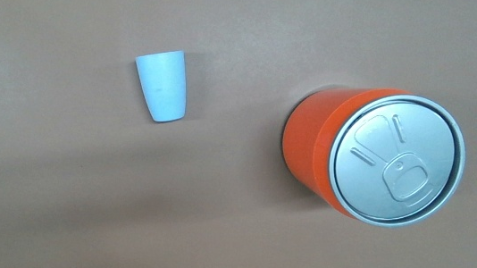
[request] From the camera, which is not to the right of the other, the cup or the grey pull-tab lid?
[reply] the cup
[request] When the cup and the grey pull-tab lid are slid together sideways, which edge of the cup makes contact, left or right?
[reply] right
